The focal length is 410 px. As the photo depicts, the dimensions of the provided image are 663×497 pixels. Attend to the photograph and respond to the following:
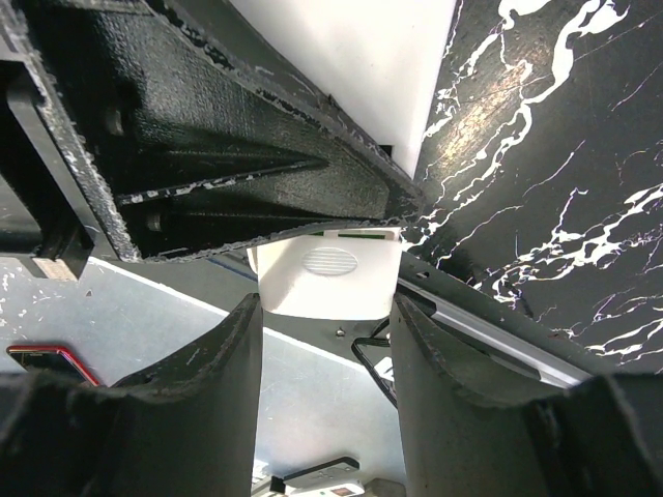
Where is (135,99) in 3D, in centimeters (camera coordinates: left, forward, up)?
(4.3, 8.6, 3.3)

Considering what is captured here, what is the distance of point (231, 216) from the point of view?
0.374 feet

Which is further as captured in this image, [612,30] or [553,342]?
[553,342]

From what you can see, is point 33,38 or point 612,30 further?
point 612,30

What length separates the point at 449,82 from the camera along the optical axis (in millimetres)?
253

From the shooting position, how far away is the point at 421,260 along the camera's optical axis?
36.0 cm

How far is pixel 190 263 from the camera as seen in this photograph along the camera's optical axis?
367 mm

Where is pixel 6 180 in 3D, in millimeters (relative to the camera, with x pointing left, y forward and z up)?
(64, 78, 14)

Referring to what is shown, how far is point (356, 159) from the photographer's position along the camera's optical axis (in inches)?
4.01

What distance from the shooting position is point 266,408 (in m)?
0.548

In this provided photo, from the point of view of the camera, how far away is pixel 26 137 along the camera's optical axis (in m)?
0.081

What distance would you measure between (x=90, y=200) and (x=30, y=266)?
0.022 m

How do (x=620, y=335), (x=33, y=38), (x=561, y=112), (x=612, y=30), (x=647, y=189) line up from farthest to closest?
(x=620, y=335) → (x=647, y=189) → (x=561, y=112) → (x=612, y=30) → (x=33, y=38)

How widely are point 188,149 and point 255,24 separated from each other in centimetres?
3.2

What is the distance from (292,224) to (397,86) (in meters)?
0.046

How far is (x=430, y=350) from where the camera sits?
92 mm

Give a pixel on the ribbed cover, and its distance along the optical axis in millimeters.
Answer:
[329,261], 140 millimeters

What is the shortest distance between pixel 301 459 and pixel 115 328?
38.2cm
